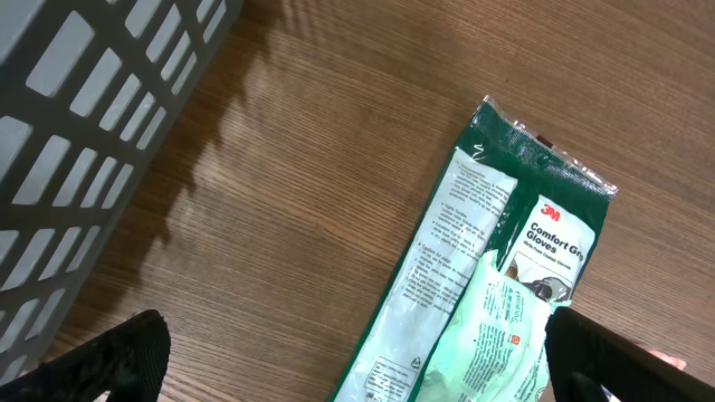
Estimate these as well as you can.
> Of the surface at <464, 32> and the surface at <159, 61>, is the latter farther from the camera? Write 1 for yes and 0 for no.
0
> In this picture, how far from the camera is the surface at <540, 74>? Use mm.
About 297 millimetres from the camera.
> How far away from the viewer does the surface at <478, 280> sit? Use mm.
Its depth is about 257 millimetres.
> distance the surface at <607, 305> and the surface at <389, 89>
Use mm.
approx 242 millimetres
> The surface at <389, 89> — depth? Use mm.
The depth is 278 millimetres.
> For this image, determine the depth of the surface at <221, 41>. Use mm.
Around 261 millimetres.
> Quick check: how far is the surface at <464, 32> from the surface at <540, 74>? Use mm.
Around 72 millimetres.
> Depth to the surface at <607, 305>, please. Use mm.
285 millimetres from the camera.
